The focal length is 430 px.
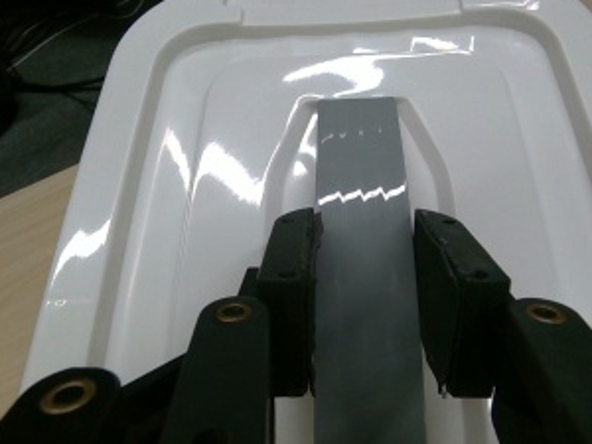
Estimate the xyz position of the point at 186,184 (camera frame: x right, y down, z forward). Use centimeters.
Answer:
(-3.1, -1.1, 12.5)

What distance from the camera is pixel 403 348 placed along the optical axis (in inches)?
3.40

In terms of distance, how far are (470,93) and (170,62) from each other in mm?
102

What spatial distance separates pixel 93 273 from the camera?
0.346 feet

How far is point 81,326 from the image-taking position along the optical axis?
0.100 metres

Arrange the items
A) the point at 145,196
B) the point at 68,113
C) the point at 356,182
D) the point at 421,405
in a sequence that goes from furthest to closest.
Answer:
the point at 68,113 → the point at 145,196 → the point at 356,182 → the point at 421,405

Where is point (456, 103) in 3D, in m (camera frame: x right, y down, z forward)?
(0.049, -0.036, 0.126)

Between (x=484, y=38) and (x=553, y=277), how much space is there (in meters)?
0.090

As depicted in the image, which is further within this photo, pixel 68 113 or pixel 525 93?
pixel 68 113

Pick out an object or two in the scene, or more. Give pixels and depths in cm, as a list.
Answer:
- grey handle strip [360,216]: 9.9 cm

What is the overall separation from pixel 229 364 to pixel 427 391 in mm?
51

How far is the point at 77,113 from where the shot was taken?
149.7 cm

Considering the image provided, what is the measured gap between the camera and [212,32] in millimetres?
156

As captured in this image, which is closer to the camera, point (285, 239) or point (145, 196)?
point (285, 239)

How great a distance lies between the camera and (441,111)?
125 mm

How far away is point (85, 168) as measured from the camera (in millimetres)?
124

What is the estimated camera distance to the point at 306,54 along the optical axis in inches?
5.83

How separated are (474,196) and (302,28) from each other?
8.7 cm
